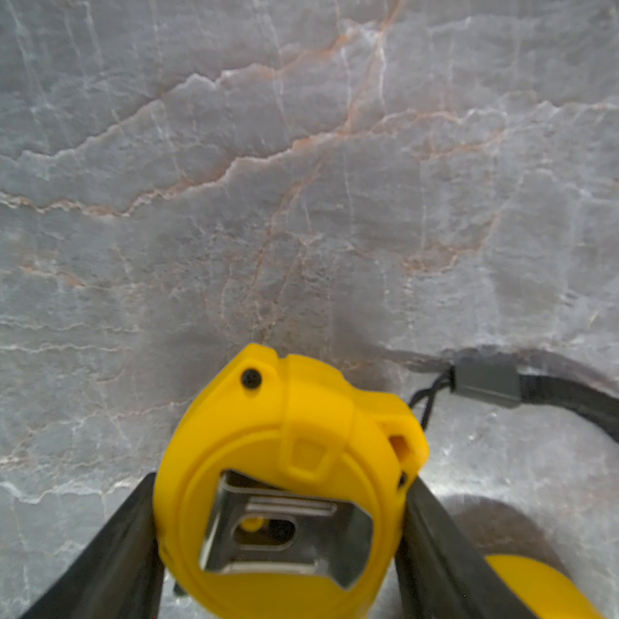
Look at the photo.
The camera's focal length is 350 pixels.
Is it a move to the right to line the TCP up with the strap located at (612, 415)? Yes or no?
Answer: yes
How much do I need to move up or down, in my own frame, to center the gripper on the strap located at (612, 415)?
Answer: up by 1.8 centimeters
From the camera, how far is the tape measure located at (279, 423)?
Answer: 7.2 centimeters
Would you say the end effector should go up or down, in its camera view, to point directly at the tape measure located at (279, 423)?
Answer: up
